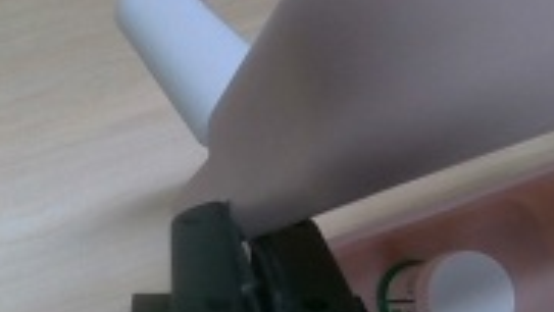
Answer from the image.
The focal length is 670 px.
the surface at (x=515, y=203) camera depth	14.8 inches.
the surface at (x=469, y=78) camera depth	2.8 inches.
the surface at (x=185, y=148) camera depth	13.3 inches.
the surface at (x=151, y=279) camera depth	12.5 inches.
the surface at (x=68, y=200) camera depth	12.4 inches.
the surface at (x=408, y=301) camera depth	12.2 inches.
